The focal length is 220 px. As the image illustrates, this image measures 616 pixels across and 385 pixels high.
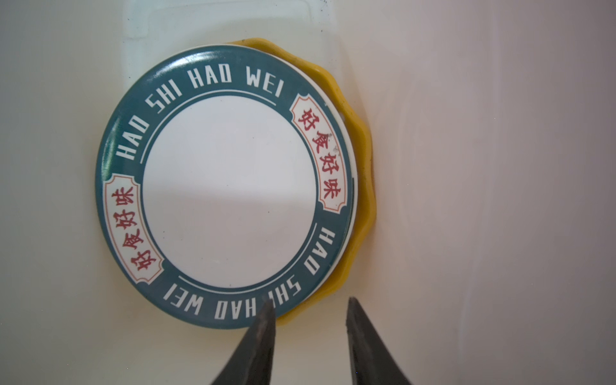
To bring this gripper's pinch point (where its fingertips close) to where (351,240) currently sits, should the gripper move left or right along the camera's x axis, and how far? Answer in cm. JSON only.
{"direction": "right", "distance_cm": 3.4}

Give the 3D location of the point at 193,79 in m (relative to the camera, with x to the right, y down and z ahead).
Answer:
(-0.083, -0.074, 0.156)

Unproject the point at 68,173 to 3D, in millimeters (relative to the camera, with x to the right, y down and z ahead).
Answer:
(-174, -10, 156)

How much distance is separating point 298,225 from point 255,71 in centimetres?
10.6

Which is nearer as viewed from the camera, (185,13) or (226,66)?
(226,66)

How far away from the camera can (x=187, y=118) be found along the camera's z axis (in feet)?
0.538

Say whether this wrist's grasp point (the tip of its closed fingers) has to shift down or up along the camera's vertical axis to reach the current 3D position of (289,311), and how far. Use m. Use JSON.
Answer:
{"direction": "down", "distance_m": 0.032}

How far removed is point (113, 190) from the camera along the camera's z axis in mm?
164

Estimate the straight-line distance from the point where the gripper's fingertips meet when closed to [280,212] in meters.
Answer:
0.078

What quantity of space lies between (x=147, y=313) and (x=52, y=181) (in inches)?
4.57

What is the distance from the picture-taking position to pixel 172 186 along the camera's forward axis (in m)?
0.167

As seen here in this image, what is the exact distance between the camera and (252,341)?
0.229 ft

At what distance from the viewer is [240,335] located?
183 mm

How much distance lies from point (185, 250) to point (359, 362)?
5.75 inches

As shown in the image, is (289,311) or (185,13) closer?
(289,311)

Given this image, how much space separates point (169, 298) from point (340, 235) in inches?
5.36

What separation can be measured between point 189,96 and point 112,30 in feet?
0.329

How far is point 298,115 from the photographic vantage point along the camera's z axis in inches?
6.00

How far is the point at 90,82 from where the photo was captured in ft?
0.566

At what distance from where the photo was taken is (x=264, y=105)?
6.18 inches

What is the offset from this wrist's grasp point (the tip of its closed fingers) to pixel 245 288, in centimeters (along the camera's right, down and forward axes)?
(-4.7, 1.8, 6.4)

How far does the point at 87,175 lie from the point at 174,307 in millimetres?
116

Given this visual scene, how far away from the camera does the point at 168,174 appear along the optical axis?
0.548 ft

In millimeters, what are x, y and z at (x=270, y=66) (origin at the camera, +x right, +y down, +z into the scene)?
(-26, -78, 147)
